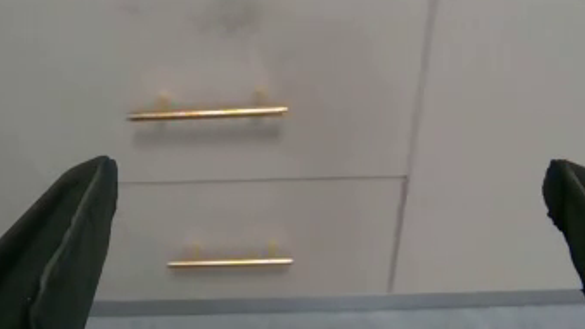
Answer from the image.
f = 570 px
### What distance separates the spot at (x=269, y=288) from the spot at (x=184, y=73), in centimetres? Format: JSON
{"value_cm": 37.2}

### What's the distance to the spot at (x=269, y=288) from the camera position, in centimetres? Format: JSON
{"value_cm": 79.8}

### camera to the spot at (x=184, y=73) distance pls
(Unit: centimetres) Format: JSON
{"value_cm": 54.4}

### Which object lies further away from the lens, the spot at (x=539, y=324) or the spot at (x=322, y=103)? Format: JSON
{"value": "spot at (x=539, y=324)"}

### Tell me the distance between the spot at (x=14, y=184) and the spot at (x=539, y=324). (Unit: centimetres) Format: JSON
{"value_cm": 69.6}

